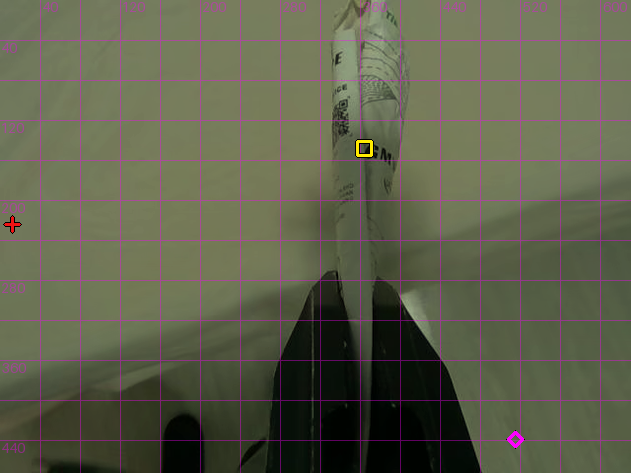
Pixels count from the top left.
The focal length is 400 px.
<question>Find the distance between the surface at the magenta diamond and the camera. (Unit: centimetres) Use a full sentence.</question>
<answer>The estimated depth of the surface at the magenta diamond from the camera is 60.8 cm.</answer>
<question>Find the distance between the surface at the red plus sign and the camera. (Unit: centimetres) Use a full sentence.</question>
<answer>The surface at the red plus sign lies at roughly 29.1 cm from the camera.</answer>
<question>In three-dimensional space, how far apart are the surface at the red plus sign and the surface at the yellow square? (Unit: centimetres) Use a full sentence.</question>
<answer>The straight-line distance between the surface at the red plus sign and the surface at the yellow square is 30.0 cm.</answer>
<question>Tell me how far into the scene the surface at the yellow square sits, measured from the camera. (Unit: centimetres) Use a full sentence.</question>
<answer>The z-distance from the camera to the surface at the yellow square is 10.5 cm.</answer>
